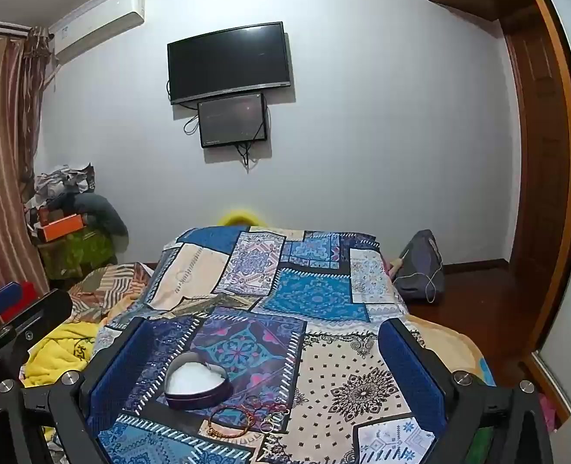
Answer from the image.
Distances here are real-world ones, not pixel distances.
A straight line from point (180, 90) to point (274, 16) would be 0.8 m long.
A straight line from point (273, 40) to point (400, 118) would be 0.9 m long.
A straight line from point (358, 159) to point (158, 108) would be 1.3 m long.
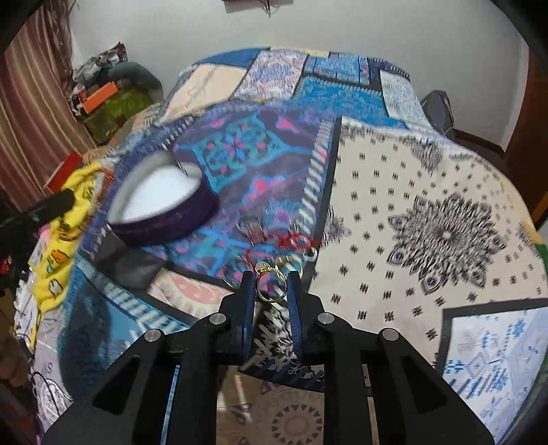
A straight line from point (188, 146) to point (250, 70) would be 0.5 m long.
A straight line from point (329, 137) to point (200, 402) would be 0.2 m long.
